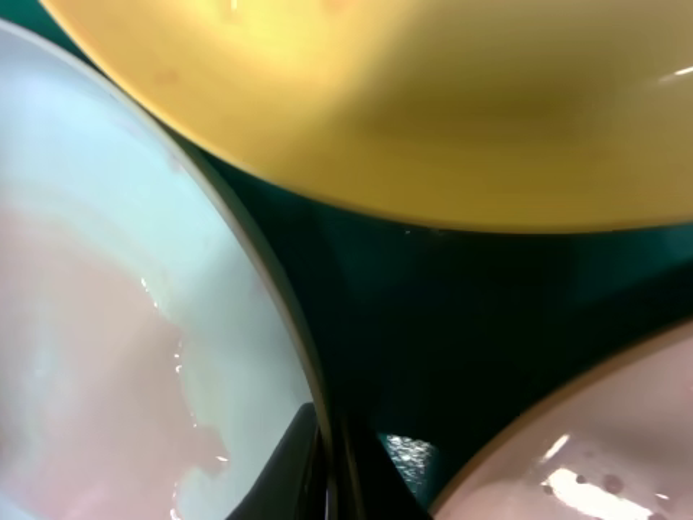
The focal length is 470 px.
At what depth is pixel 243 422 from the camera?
108 mm

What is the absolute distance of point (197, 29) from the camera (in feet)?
0.290

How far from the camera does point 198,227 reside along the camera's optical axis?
101 mm

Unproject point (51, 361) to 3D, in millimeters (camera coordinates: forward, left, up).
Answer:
(129, 83, -29)

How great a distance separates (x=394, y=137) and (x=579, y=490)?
0.237 feet

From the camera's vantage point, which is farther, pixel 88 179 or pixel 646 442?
pixel 88 179

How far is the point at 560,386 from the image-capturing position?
0.290 feet

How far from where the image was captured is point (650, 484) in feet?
0.274

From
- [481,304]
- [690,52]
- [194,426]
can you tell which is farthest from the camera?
[194,426]

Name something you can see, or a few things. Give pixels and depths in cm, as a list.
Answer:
- yellow-green plate (451, 101): 8.0 cm

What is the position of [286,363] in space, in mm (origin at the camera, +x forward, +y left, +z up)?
(100, 13, -22)

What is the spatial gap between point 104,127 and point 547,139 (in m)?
0.091

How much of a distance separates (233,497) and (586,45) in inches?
4.66

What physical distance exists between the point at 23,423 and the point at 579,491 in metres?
0.150

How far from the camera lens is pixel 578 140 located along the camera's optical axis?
0.245 ft

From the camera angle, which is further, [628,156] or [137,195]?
[137,195]

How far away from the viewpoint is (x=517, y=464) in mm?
86

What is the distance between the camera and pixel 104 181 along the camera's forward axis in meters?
0.107
